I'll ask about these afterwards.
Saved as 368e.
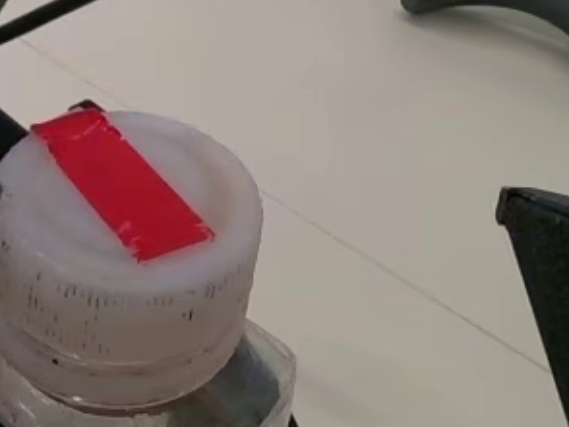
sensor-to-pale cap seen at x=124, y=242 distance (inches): 3.9
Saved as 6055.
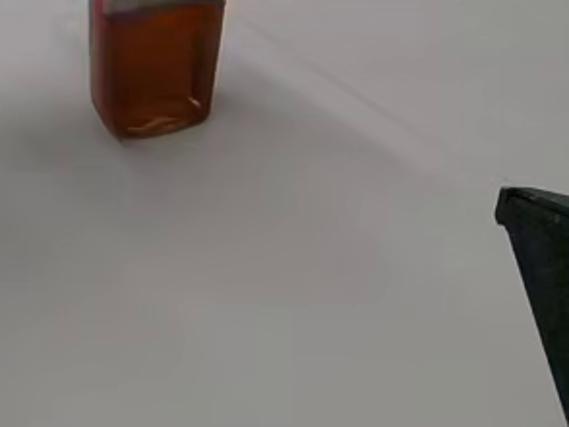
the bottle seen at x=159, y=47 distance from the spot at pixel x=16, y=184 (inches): 3.3
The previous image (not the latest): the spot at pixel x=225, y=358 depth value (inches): 4.5
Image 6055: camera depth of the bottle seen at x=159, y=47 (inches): 12.4
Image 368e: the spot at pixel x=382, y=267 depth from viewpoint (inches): 14.0
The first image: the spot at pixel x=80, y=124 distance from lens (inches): 4.4
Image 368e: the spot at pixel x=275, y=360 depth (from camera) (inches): 5.3
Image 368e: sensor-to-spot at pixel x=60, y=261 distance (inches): 3.7
